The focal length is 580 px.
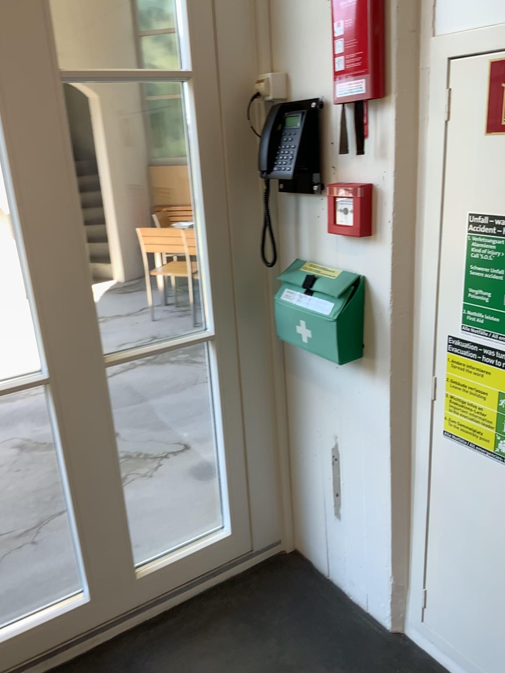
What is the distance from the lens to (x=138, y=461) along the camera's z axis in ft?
9.50

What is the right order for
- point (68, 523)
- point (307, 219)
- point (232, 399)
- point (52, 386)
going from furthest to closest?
point (68, 523)
point (232, 399)
point (307, 219)
point (52, 386)

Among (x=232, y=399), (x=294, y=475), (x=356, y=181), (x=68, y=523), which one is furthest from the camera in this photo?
(x=68, y=523)

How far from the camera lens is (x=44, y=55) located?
1409 mm

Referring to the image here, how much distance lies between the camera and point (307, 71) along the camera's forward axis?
5.23 ft

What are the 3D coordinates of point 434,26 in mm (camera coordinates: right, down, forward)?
(401, -685, 1258)

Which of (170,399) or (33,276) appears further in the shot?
(170,399)

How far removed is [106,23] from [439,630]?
9.28 ft

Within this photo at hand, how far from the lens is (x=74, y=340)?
163 centimetres

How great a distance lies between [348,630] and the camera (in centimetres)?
189

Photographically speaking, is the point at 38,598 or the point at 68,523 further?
the point at 68,523

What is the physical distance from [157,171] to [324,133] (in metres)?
1.31

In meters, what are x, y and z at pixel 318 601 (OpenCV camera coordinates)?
(0.23, 0.92, 2.02)

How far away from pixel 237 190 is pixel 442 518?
114cm

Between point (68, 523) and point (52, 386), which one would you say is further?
point (68, 523)

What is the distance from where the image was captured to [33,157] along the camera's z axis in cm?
144

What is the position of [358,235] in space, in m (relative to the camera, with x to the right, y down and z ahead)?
(0.29, -0.27, 1.54)

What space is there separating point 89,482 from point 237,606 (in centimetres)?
71

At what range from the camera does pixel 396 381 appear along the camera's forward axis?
5.25 feet

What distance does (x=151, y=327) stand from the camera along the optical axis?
3158 millimetres

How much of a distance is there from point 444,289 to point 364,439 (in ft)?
1.87

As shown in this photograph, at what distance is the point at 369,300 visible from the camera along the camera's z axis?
1579 mm

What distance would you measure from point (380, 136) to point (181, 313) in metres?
1.57
